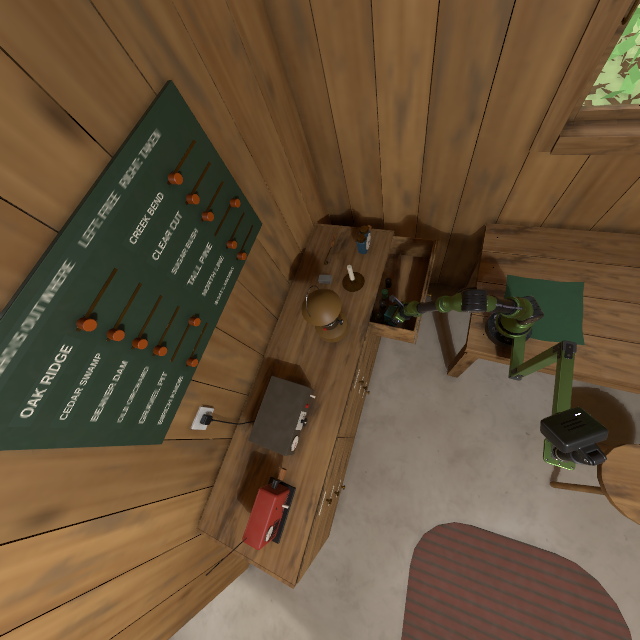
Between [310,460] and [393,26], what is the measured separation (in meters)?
1.573

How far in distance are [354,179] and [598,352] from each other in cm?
135.4

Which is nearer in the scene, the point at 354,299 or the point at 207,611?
the point at 354,299

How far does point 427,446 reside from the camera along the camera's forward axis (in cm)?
179.2

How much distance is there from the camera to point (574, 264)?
4.204 feet

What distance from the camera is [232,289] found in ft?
3.453

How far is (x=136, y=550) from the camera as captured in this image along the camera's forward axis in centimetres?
90.2

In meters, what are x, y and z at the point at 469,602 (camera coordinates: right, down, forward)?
(0.795, 1.502, 1.473)

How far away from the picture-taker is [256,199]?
43.44 inches

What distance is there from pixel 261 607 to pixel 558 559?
170.0 centimetres

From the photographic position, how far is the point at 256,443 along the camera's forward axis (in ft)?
3.696

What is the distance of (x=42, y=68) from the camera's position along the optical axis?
487 millimetres

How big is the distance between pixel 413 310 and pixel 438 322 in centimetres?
101.1

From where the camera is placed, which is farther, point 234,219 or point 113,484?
point 234,219

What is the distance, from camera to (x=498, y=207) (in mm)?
1378

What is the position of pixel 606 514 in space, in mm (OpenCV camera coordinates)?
(1526, 1036, 1475)

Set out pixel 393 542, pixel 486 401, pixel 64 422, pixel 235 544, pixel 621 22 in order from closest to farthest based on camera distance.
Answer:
pixel 64 422 → pixel 621 22 → pixel 235 544 → pixel 393 542 → pixel 486 401

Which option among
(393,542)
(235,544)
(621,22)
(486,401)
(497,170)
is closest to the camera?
(621,22)

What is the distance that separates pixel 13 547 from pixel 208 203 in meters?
0.942

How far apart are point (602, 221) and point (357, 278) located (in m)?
1.144

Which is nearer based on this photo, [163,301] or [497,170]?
[163,301]

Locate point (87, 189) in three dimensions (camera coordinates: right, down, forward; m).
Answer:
(-0.489, -0.275, 0.583)

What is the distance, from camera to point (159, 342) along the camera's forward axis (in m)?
0.800
